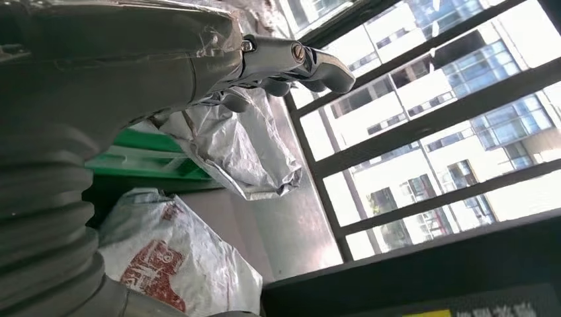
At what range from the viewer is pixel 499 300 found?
256mm
